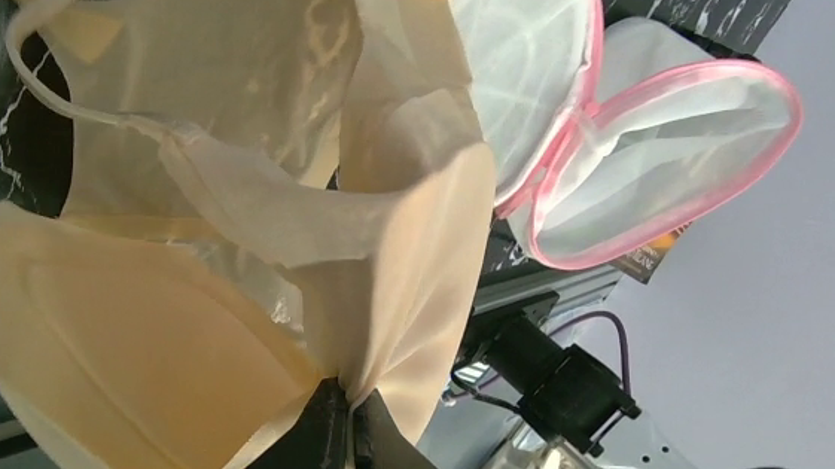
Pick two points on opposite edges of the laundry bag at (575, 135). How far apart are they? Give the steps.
Actual size: about 15.8 cm
Edge pixels: (515, 233), (646, 23)
Size in the image = sqrt((646 - 515)^2 + (233 - 23)^2) = 248 px
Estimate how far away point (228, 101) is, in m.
0.236
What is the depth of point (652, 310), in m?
0.802
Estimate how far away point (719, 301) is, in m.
0.736
